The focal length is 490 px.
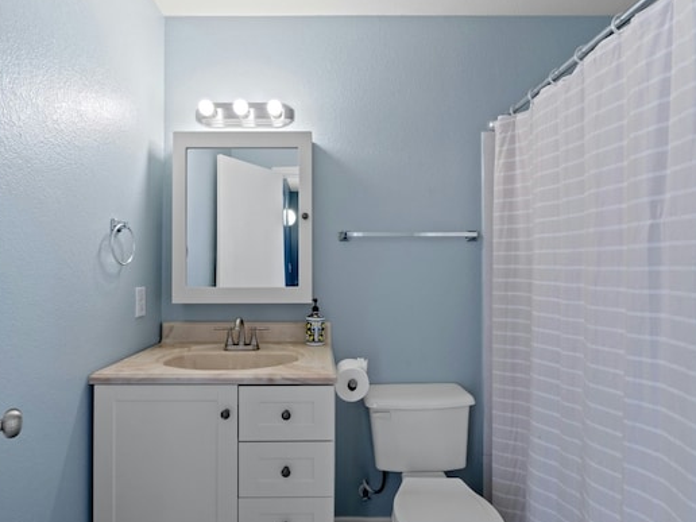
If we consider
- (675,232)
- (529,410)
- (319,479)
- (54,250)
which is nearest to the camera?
(675,232)

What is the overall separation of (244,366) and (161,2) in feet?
5.23

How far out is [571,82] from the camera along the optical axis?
1547 millimetres

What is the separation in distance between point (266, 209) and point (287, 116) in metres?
0.42

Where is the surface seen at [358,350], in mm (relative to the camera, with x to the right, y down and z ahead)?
(43, 402, 2190)

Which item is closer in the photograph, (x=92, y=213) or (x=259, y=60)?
(x=92, y=213)

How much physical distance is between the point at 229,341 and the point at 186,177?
742 millimetres

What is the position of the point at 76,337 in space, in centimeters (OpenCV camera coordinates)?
(-82, 23, 142)

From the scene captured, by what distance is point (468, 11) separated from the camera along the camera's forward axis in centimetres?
222

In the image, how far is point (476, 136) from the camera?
225 centimetres

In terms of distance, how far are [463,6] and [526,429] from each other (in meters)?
1.82

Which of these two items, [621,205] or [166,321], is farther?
[166,321]

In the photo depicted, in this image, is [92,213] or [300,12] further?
[300,12]

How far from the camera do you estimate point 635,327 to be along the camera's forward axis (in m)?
1.20

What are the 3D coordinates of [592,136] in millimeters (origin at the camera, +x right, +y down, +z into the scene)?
(685, -348, 1406)

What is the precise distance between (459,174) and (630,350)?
47.6 inches

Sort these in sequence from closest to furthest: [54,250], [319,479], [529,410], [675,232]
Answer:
[675,232] < [54,250] < [319,479] < [529,410]

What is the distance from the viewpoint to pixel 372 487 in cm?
217

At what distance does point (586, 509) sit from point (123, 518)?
4.59 feet

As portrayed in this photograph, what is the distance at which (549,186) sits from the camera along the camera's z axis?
1.67 metres

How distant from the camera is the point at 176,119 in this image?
7.17 feet

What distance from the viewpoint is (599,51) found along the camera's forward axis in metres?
1.39

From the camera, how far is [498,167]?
6.86 feet
